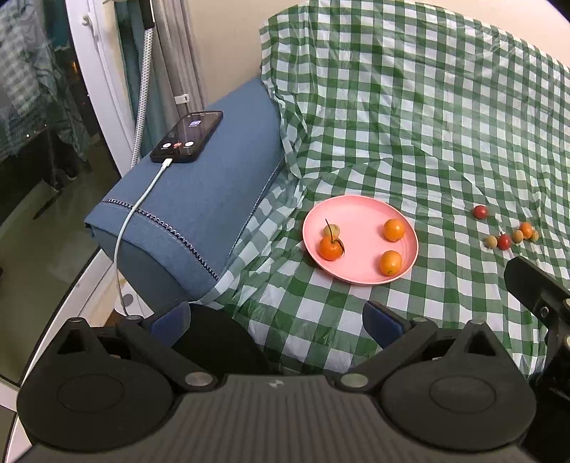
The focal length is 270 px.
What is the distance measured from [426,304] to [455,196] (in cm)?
30.7

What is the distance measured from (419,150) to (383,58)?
0.268 metres

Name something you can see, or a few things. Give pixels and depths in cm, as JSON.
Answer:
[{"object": "checked cloth", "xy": [410, 107], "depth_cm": 57.8}, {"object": "pink plate", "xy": [359, 221], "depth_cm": 46.4}, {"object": "blue sofa armrest", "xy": [200, 214], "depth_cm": 31.8}, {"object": "phone", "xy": [187, 137], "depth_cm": 37.4}, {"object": "red fruit", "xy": [480, 212], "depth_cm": 44.7}]

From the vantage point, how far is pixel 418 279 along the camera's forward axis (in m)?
0.380

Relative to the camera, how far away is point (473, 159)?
53.6 cm

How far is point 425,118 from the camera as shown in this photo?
0.573 m

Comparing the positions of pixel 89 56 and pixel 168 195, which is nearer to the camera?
pixel 168 195

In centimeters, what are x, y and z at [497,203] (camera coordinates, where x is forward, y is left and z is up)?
(47.7, -53.6, 8.3)

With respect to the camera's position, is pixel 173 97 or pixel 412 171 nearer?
pixel 412 171

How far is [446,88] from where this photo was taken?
0.527 m

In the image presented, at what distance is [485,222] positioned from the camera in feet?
1.472

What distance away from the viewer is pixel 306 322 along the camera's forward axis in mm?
346

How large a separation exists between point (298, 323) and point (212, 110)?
43.2cm

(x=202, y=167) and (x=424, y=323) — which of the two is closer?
(x=424, y=323)

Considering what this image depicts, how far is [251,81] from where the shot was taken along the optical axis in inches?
24.53

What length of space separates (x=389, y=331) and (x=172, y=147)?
36.7cm

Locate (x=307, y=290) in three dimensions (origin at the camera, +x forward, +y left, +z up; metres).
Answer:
(0.378, -0.043, -0.078)

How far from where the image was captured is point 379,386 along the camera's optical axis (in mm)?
57
